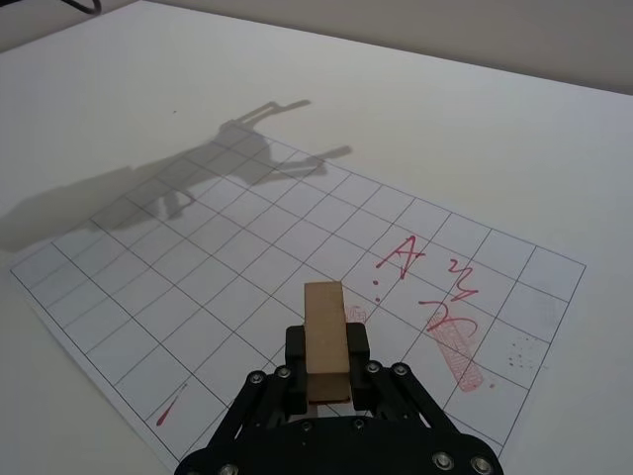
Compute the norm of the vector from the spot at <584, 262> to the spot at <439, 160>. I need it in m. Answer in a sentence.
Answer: The 3D distance between the spot at <584, 262> and the spot at <439, 160> comes to 0.114 metres.
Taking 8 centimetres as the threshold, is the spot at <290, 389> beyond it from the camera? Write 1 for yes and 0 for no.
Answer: 1
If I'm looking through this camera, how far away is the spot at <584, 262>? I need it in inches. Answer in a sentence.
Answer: Seen from the camera, the spot at <584, 262> lies at a depth of 8.4 inches.
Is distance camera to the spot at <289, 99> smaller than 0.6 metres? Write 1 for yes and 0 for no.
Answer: 1
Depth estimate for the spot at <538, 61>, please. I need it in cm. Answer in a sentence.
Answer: Along the camera's viewing axis, the spot at <538, 61> is 34.8 centimetres out.
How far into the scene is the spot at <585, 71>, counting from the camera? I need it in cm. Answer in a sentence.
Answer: The estimated depth of the spot at <585, 71> from the camera is 33.1 centimetres.
